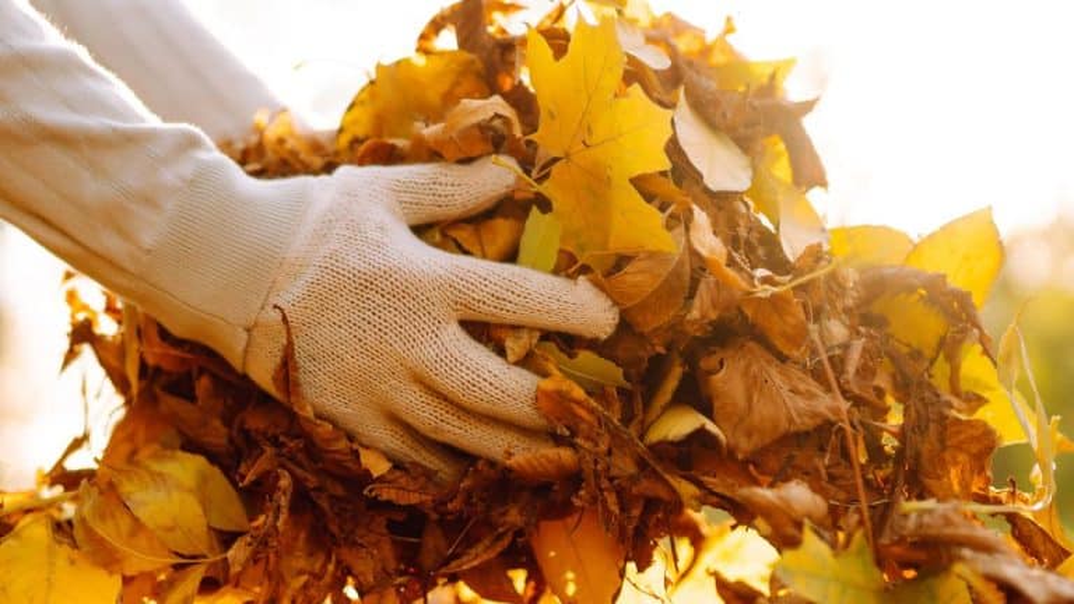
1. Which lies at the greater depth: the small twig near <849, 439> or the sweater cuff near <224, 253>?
the sweater cuff
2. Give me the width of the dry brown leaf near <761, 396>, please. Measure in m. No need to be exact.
0.06 m
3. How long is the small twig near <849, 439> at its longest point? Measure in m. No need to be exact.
0.09 m
